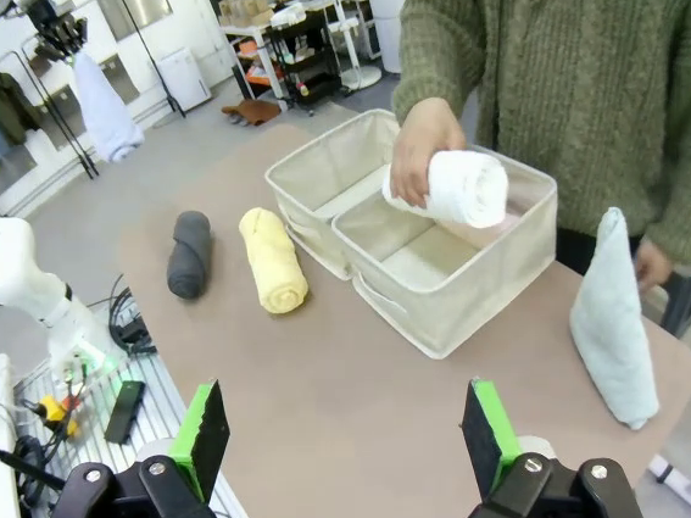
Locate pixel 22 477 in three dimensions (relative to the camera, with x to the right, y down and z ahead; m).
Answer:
(-0.764, 0.512, 0.755)

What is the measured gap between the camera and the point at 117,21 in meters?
3.41

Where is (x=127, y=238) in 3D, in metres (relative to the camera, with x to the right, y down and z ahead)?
(-0.563, -0.057, 1.050)

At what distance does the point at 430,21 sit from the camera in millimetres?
604

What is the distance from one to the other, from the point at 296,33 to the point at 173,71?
1.60m

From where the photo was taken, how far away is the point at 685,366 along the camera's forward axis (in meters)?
0.48

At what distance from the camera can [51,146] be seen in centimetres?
355.3

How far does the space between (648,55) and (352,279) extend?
0.56 m

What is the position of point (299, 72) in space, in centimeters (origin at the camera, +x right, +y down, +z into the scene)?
(-34.9, -143.5, 319.1)

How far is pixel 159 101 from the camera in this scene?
408.7 cm

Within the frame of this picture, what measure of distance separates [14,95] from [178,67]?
64.67 inches

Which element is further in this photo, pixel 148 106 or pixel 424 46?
pixel 148 106

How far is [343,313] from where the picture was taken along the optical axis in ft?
2.31

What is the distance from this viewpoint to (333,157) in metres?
0.87

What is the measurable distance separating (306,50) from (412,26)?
108.32 inches

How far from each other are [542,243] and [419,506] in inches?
15.86

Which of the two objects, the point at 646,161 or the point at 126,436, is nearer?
the point at 646,161

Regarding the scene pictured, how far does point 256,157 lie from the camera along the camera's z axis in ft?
3.73

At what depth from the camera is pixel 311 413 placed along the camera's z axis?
0.60 m

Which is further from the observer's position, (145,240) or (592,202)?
(145,240)

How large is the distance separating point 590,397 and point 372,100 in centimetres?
295.6

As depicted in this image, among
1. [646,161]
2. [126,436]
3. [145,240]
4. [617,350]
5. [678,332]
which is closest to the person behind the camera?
[617,350]

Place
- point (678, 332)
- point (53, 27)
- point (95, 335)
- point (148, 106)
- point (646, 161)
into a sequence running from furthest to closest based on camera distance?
point (148, 106) > point (678, 332) > point (95, 335) > point (53, 27) > point (646, 161)
